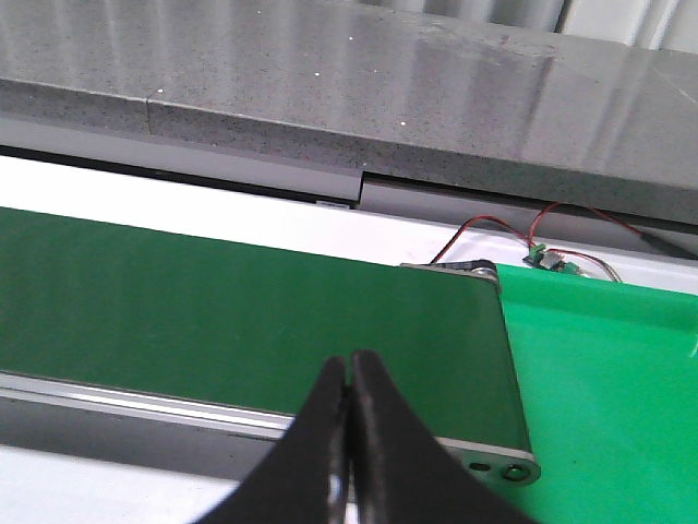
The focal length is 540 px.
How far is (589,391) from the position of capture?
420mm

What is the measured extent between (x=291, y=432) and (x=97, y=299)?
307 millimetres

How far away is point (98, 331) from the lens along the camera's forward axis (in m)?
0.327

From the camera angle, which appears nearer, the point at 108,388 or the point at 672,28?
the point at 108,388

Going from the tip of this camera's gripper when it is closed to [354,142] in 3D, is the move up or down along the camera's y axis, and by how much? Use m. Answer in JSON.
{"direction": "up", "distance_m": 0.140}

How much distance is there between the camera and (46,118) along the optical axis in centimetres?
55.8

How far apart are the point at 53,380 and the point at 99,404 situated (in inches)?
1.10

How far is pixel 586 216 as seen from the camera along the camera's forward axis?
58.4 centimetres

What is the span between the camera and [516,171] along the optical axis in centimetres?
54.2

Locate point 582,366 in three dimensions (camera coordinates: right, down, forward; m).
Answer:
(0.193, 0.095, 0.441)

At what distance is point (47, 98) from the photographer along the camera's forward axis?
0.546m

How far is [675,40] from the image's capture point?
1050 millimetres

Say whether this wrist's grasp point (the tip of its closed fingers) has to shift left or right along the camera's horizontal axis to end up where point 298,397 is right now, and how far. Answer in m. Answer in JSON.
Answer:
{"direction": "left", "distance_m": 0.030}

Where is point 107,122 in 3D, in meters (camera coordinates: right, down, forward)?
(-0.244, -0.130, 0.555)

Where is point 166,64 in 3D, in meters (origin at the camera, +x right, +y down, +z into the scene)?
(-0.209, -0.215, 0.630)

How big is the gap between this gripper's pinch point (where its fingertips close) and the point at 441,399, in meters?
0.215

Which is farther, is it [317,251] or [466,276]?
[317,251]

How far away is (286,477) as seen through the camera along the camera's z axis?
0.229ft

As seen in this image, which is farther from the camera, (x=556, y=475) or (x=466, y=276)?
(x=466, y=276)

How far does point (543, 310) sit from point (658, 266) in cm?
17.9

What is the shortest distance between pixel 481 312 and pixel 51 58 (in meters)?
0.540

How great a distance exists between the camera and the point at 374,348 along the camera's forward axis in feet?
1.128

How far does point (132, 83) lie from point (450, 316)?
0.419m

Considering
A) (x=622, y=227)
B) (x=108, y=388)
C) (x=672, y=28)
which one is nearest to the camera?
(x=108, y=388)

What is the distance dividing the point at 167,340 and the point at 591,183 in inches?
16.91

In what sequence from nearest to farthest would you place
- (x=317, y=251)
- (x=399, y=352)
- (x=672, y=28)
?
(x=399, y=352), (x=317, y=251), (x=672, y=28)

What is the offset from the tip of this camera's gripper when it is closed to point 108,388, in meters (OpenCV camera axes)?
(-0.133, 0.044, 0.180)
